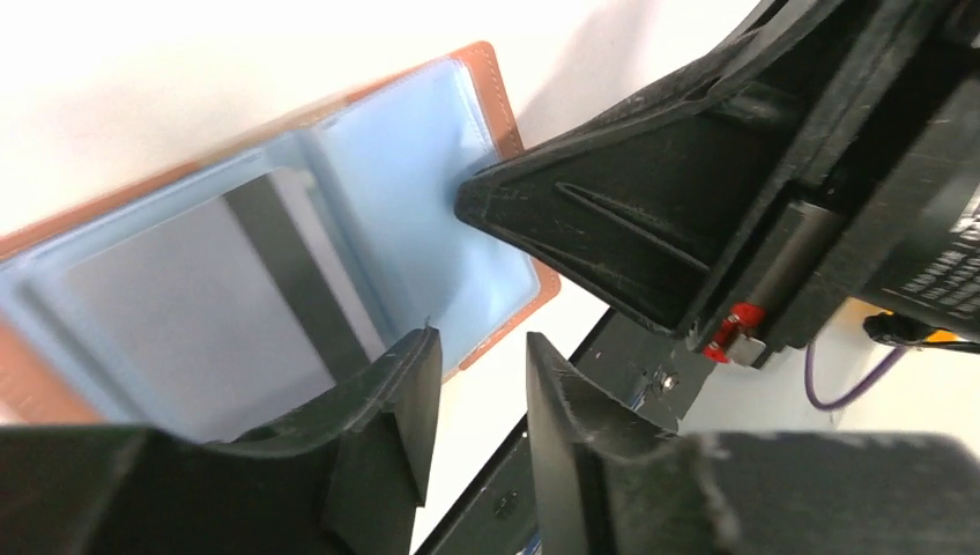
To center on the card holder at pixel 164,332, the arm must translate left.
